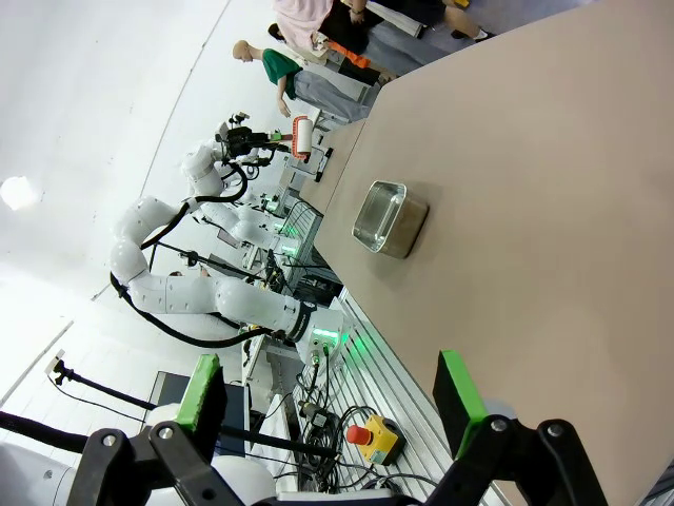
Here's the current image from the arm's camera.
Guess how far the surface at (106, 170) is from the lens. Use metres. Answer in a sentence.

The surface at (106, 170) sits 3.56 meters from the camera.

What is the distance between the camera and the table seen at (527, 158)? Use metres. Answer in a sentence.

The table seen at (527, 158) is at a depth of 0.44 meters.

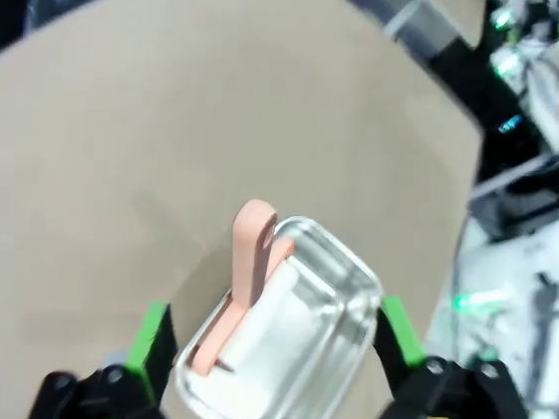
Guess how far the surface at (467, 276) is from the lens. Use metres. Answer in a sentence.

The surface at (467, 276) sits 0.66 meters from the camera.

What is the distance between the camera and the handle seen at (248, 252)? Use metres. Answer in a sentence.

The handle seen at (248, 252) is at a depth of 0.19 meters.

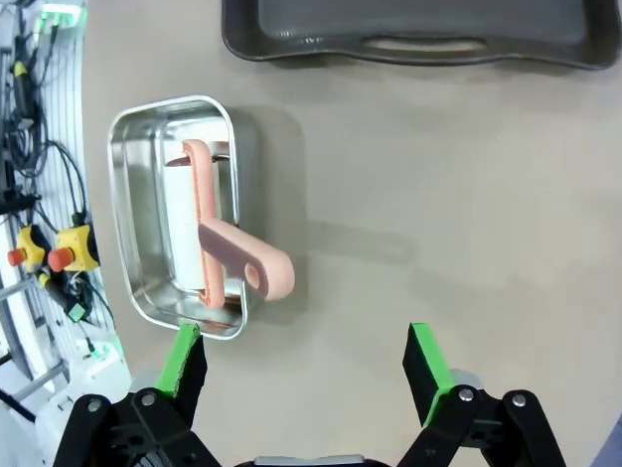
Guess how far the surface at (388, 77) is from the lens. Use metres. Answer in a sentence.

The surface at (388, 77) sits 0.24 meters from the camera.

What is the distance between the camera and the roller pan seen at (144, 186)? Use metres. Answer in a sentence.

The roller pan seen at (144, 186) is at a depth of 0.31 meters.

